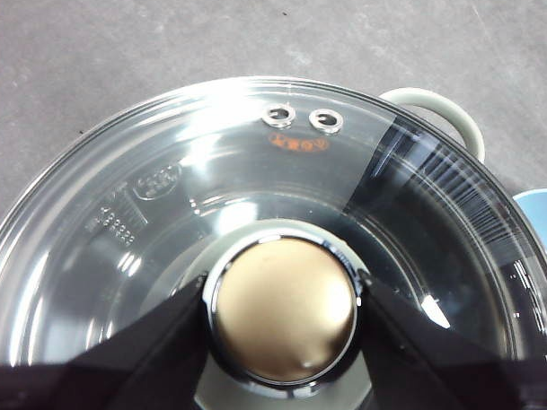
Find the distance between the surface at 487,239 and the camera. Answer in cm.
Depth: 18.8 cm.
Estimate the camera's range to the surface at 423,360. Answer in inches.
3.1 in, roughly.
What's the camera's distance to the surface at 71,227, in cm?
The surface at 71,227 sits about 19.1 cm away.
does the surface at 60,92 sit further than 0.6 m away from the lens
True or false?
false
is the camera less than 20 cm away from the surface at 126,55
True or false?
false
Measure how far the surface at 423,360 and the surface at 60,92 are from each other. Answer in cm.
Estimated: 38.2 cm.
